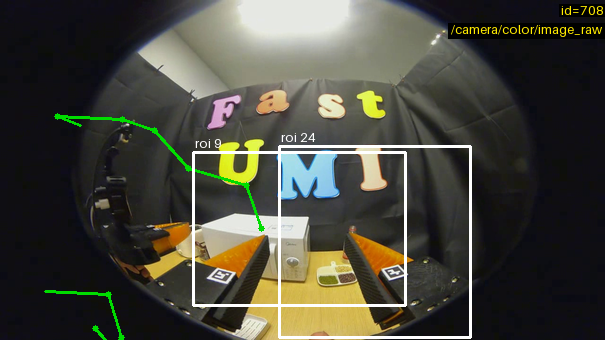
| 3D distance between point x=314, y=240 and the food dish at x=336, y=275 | 0.331 meters |
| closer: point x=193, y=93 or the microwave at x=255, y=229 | the microwave at x=255, y=229 |
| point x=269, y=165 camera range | 0.866 meters |
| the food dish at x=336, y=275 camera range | 0.453 meters |
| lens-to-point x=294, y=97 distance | 0.931 meters |
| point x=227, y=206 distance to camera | 0.841 meters |
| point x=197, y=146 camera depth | 0.909 meters |
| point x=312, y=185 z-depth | 0.839 meters |
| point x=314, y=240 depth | 0.775 meters |
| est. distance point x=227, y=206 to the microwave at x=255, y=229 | 0.448 meters |
